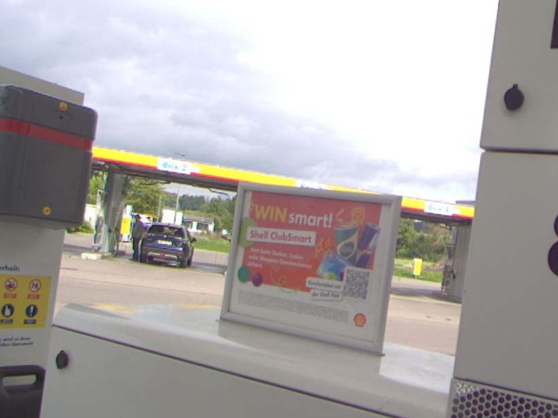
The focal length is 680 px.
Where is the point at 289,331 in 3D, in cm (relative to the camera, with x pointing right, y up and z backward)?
(23, -234, -1338)

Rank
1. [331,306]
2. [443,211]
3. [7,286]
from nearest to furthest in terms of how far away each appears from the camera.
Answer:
[7,286] < [331,306] < [443,211]

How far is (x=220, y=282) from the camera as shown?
2201 cm

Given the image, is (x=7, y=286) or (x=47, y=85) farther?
(x=7, y=286)

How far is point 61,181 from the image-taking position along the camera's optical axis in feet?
7.15

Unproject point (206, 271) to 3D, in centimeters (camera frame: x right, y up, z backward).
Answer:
(-260, -229, -2594)

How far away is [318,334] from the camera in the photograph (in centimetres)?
1327

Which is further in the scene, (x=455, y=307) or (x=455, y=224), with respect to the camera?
(x=455, y=224)

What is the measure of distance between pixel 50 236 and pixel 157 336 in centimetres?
872

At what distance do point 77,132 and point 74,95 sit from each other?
0.28 m

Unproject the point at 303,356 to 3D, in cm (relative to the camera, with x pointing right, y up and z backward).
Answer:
(35, -194, -916)

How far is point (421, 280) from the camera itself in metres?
43.3

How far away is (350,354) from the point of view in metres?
11.3

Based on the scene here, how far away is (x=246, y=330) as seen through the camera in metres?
12.8

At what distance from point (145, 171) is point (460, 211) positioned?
506 inches

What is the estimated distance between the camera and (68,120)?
2161 millimetres

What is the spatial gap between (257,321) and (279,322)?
508mm

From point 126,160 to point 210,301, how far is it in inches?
376

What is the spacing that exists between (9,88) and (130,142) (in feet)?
1.33

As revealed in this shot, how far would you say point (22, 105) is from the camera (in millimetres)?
2119

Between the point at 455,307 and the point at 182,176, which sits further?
the point at 182,176

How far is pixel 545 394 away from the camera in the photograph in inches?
333

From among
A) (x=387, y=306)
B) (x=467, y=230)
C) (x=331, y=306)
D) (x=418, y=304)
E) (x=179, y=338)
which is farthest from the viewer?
(x=467, y=230)
